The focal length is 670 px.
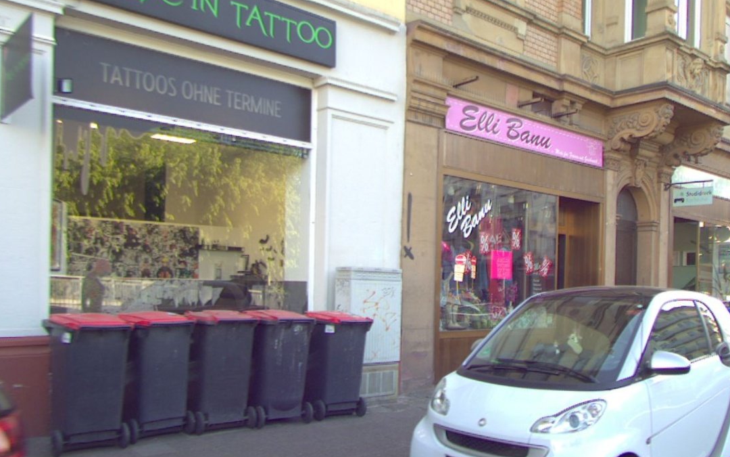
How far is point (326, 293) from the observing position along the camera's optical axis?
25.2 ft

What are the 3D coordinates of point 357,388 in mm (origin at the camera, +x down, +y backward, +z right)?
(1606, -6873, -75)

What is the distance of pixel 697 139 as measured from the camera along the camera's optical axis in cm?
1261

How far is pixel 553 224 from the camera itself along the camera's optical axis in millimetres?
11697

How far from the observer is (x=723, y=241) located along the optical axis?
51.9ft

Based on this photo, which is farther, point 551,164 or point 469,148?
point 551,164

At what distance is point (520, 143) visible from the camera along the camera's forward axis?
993 centimetres

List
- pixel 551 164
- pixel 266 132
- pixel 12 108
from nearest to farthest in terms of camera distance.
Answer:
pixel 12 108 < pixel 266 132 < pixel 551 164

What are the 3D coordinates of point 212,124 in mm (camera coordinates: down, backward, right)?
(-1027, -7125, -1591)

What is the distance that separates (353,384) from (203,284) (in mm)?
4182

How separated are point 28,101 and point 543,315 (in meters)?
4.56

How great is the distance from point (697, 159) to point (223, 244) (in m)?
9.48

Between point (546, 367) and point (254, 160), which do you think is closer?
point (546, 367)

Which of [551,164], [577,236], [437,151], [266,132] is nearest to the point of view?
[266,132]

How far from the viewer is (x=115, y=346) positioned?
5.29 meters

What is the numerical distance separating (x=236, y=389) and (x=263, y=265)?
416cm

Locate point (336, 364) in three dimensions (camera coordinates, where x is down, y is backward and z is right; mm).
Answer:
(1332, -6737, -292)

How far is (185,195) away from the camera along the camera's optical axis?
12.1 m

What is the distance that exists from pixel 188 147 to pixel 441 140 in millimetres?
4190

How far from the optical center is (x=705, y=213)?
45.0 feet

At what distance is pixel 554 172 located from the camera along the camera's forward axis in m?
10.4

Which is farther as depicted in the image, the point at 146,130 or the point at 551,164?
the point at 551,164

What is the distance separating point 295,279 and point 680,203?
860cm
